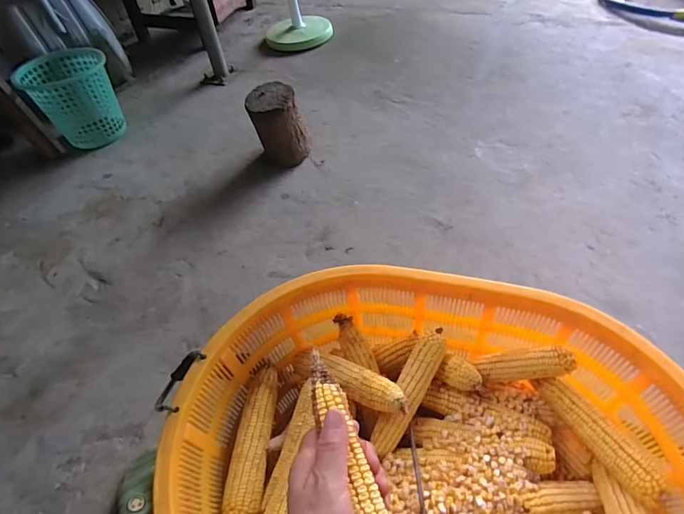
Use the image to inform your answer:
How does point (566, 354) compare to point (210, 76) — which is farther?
point (210, 76)

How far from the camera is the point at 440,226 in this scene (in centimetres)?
111.6

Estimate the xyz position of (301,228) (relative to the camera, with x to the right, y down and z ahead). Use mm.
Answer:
(-112, -79, 1166)

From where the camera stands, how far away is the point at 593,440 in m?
0.54

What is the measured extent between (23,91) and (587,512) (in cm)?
189.3

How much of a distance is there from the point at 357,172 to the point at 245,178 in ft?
1.18

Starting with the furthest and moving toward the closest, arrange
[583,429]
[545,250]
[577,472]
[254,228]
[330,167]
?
[330,167] > [254,228] > [545,250] > [577,472] > [583,429]

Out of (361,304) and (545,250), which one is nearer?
(361,304)

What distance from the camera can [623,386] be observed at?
55.0cm

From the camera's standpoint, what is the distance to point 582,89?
1525 millimetres

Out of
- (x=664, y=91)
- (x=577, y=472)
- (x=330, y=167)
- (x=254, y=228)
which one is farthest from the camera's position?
(x=664, y=91)

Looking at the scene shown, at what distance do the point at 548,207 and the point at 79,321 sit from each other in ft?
4.13

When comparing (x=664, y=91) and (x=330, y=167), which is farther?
(x=664, y=91)

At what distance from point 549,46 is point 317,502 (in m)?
2.11

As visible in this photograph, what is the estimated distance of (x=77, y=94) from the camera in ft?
5.06

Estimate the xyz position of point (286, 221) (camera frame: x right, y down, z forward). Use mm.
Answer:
(-156, -100, 1187)

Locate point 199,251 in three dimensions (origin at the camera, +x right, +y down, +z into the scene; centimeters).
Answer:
(-38.5, -1.5, 114.8)

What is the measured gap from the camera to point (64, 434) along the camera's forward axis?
867 millimetres

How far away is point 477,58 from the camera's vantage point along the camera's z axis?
71.26 inches

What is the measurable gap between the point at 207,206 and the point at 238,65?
103.5 centimetres

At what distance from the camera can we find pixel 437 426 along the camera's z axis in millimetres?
592

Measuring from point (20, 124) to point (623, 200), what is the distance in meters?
1.89

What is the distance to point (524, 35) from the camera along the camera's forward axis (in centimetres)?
190.5
